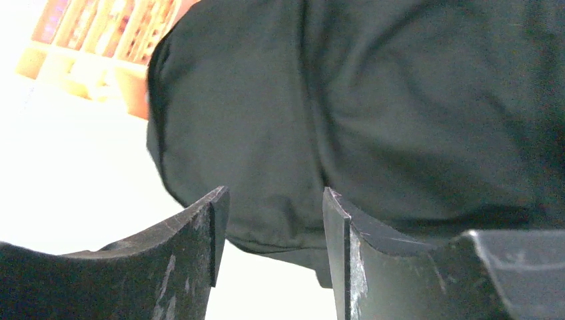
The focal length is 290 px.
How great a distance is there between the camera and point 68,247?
46.8 cm

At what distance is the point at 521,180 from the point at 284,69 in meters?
0.218

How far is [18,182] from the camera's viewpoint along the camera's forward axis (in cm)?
55.8

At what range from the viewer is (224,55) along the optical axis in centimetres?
31.9

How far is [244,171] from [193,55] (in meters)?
0.148

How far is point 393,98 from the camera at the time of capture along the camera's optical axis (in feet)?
0.714

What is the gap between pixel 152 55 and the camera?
0.341 meters

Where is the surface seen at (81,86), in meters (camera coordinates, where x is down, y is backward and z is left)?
(-0.122, -0.481, 0.347)

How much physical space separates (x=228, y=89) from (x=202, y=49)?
0.058 metres

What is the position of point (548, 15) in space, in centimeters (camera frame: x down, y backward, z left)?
(-10.1, -20.3, -18.5)

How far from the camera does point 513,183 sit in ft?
0.627

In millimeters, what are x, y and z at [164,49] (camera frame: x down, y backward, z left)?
(-129, -340, 145)

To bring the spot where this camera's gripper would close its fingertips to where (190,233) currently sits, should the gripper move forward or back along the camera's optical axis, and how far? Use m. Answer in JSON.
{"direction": "back", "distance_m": 0.058}

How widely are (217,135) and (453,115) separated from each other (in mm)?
225

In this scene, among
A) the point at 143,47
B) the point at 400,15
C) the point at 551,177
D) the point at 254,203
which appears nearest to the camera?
the point at 551,177

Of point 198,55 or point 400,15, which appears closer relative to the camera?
point 400,15

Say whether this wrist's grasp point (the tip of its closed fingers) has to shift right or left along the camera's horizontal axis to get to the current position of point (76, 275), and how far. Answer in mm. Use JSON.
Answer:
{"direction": "left", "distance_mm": 27}

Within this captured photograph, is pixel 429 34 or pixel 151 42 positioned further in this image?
pixel 151 42

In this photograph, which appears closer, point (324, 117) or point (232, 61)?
point (324, 117)

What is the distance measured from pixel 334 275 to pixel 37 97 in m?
0.756

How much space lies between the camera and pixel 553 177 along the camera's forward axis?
191 millimetres

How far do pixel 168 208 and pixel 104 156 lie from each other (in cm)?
17.4

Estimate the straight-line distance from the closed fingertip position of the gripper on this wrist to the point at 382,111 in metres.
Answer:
0.121

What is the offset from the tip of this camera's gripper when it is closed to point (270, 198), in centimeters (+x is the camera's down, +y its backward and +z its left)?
(2.1, -13.7, 1.2)

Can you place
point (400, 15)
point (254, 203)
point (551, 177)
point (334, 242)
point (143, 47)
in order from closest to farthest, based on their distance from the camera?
point (334, 242)
point (551, 177)
point (400, 15)
point (254, 203)
point (143, 47)

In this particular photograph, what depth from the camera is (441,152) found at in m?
0.207

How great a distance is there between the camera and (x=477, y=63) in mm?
205
